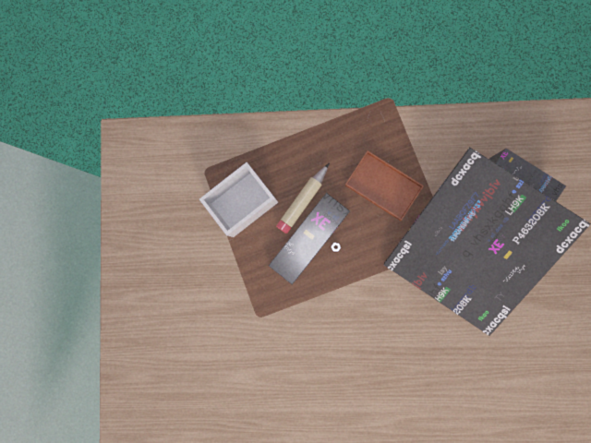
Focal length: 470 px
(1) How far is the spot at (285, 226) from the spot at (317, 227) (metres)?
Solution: 0.04 m
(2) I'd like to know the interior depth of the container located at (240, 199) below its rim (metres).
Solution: 0.04 m
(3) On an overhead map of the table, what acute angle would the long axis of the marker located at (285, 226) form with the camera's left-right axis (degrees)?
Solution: 54°
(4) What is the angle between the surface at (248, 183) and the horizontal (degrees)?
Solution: 1°
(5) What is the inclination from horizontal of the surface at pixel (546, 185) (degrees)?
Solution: 0°
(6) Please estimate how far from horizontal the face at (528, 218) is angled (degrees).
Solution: 22°
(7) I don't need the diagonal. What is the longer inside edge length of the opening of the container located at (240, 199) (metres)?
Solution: 0.07 m
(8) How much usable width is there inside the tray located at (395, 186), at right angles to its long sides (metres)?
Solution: 0.05 m
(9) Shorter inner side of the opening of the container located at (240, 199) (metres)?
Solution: 0.05 m
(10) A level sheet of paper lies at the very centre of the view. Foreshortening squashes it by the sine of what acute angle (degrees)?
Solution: 85°
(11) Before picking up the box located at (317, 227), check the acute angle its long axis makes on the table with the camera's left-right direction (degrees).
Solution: 52°
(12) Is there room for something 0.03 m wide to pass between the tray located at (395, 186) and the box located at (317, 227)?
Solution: No
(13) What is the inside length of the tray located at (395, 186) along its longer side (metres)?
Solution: 0.08 m
